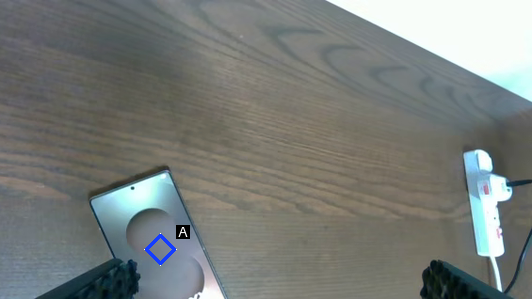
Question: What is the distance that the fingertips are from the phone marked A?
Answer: 23.3cm.

